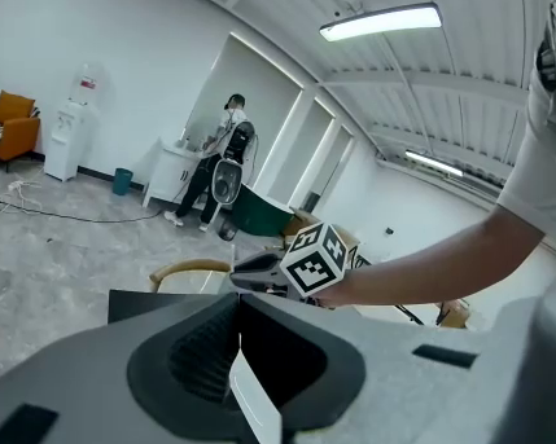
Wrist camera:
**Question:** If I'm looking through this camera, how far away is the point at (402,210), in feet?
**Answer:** 14.4 ft

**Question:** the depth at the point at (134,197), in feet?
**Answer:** 6.4 ft

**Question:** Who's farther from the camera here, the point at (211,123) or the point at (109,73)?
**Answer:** the point at (211,123)

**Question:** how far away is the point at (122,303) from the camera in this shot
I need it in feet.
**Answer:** 0.9 ft

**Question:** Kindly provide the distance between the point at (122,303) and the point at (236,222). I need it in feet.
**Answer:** 8.5 ft

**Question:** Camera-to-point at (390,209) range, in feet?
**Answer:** 15.1 ft

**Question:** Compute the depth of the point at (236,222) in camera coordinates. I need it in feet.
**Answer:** 9.3 ft

